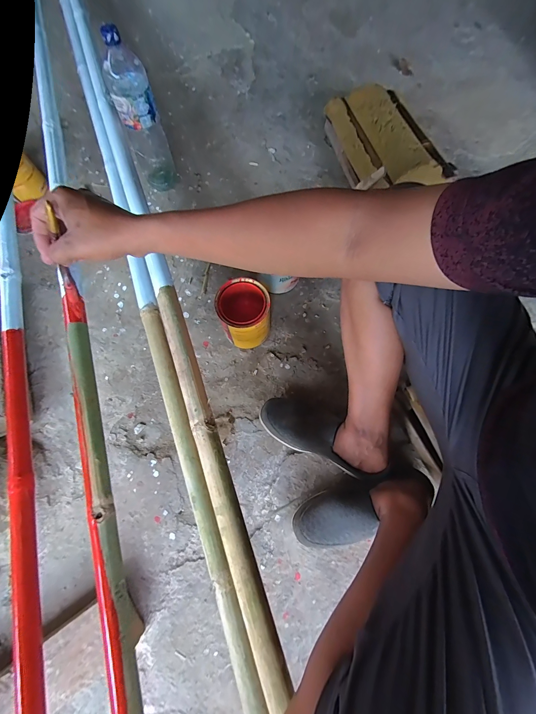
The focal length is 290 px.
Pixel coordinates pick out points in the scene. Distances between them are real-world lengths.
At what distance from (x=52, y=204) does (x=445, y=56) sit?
4.338 feet

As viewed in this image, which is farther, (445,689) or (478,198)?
(445,689)

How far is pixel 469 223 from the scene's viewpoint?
0.201m

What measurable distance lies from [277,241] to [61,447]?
610mm

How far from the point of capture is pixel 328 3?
100.3 centimetres

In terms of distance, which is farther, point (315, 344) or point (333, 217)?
point (315, 344)

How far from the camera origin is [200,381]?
46.1 cm

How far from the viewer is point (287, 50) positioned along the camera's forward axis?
0.945 m

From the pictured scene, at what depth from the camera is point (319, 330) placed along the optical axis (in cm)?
70.2

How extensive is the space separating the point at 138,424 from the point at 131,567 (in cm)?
26.6

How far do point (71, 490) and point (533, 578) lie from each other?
0.706m

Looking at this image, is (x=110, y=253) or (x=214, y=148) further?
(x=214, y=148)

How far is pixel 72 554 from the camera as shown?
55.6 cm

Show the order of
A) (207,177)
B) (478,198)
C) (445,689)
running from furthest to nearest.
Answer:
1. (207,177)
2. (445,689)
3. (478,198)

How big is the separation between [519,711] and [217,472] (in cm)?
36.0

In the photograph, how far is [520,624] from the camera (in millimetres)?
294

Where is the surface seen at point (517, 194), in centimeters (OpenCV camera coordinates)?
(15.4, -10.1, 18.0)

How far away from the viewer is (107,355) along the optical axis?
0.665 meters

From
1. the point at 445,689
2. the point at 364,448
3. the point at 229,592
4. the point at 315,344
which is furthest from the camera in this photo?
the point at 315,344

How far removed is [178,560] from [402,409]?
531 mm

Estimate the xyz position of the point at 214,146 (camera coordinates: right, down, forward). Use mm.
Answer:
(-158, -621, 857)

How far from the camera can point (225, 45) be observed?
972 mm

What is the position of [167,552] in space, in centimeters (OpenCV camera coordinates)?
(-19.5, 37.8, 56.3)
